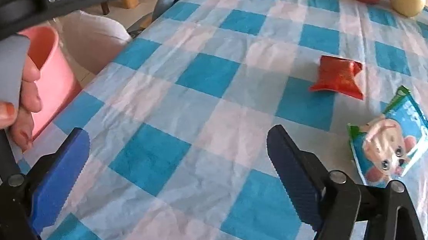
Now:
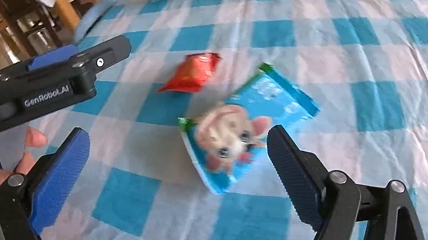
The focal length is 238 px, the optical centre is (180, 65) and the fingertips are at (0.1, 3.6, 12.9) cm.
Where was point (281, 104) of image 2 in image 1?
[420, 127]
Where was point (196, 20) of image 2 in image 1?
[318, 22]
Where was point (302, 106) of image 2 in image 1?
out of view
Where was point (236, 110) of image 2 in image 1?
[395, 125]
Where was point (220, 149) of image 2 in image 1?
[383, 162]
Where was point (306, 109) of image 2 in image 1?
out of view
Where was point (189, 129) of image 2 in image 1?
[357, 137]
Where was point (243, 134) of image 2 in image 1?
[398, 150]
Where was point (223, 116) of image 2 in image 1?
[385, 129]
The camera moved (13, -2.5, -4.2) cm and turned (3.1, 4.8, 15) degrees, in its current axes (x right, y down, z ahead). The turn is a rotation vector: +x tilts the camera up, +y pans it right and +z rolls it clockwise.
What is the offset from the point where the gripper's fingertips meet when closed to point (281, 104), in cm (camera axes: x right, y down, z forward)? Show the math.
Match in image 1: (420, 127)
Lens distortion: too large to triangulate
Depth ≈ 18.1 cm
Right of the camera ≈ 8.3 cm
Down from the camera ≈ 3.2 cm
Offset = (right, down, depth) - fingertips = (8.3, 3.2, 18.1) - (0.1, 3.6, 12.9) = (8.2, -0.4, 5.2) cm
If I closed now, would that point be between the fingertips? no
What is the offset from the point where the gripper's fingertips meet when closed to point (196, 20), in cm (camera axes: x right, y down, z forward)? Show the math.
Match in image 1: (318, 22)
Lens distortion: too large to triangulate
Depth ≈ 35.8 cm
Right of the camera = (x - centre x) · depth / focal length = (196 - 180) · 35.8 / 238 = 2.4 cm
Down from the camera = (y - centre y) · depth / focal length = (20 - 65) · 35.8 / 238 = -6.8 cm
Offset = (right, down, depth) - fingertips = (2.4, -6.8, 35.8) - (0.1, 3.6, 12.9) = (2.3, -10.4, 22.9) cm
If I closed now, would that point be between the fingertips? no
